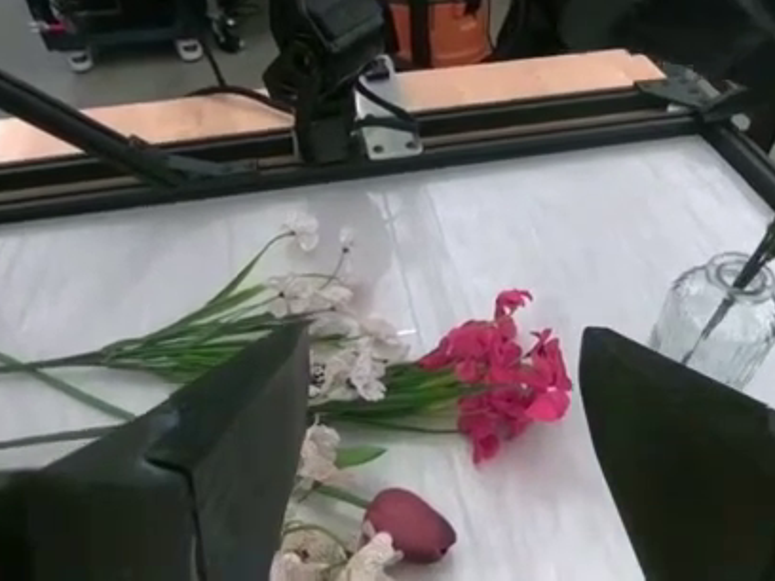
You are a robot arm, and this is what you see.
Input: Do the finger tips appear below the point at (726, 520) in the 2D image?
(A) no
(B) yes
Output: (A)
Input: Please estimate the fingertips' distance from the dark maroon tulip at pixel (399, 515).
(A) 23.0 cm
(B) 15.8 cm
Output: (A)
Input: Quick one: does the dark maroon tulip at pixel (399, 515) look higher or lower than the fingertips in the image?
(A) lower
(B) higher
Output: (A)
